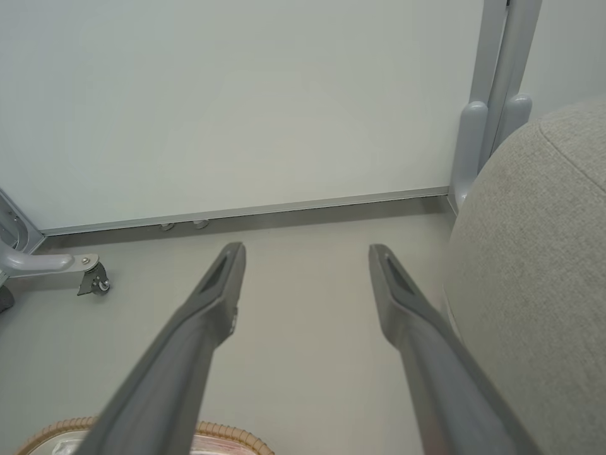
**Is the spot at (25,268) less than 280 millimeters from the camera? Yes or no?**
No

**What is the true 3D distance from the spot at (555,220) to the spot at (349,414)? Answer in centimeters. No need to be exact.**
33 centimeters

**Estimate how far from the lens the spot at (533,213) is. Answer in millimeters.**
215 millimeters

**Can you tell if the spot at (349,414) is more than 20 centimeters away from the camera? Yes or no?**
Yes

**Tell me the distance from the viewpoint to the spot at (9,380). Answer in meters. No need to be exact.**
0.52 meters

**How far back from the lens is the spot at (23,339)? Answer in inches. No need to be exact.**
23 inches

